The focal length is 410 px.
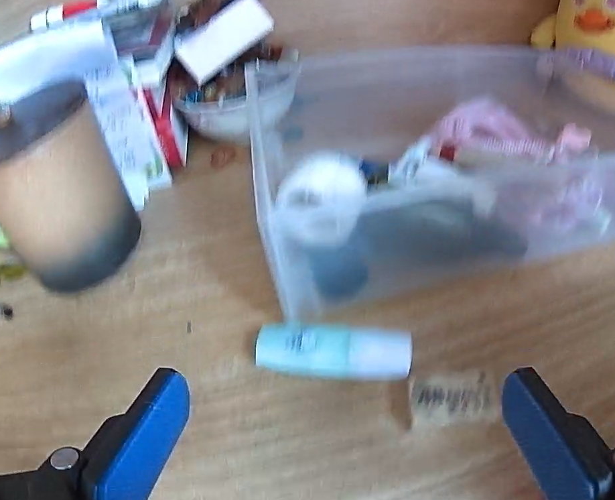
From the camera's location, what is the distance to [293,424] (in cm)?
17.0

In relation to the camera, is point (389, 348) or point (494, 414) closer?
point (494, 414)

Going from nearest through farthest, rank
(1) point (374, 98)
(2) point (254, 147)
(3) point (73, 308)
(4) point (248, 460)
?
1. (4) point (248, 460)
2. (2) point (254, 147)
3. (3) point (73, 308)
4. (1) point (374, 98)

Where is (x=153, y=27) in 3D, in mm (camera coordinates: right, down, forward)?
(-114, -159, 252)

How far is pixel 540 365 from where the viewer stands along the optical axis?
170mm

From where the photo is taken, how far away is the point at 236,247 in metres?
0.252

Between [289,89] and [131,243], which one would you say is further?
[289,89]

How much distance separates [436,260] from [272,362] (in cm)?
9.1

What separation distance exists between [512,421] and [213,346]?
0.496ft

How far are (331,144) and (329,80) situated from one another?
0.053 m

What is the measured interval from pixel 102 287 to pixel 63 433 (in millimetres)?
99

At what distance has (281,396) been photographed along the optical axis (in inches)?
7.11

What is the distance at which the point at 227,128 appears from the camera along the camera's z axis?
0.303 metres

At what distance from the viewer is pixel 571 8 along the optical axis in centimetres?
30.0

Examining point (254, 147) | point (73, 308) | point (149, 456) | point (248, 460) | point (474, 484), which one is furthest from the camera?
point (73, 308)

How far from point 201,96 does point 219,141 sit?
53mm

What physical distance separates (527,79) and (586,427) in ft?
1.014

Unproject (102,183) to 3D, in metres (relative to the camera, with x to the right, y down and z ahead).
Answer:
(-0.121, -0.039, 0.218)

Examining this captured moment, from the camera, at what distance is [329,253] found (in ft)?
0.565

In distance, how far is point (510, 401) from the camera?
0.097 metres

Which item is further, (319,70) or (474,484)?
(319,70)

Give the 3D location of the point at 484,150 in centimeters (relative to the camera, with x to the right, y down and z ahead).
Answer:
(11.3, -6.5, 24.4)

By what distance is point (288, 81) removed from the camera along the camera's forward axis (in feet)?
0.888
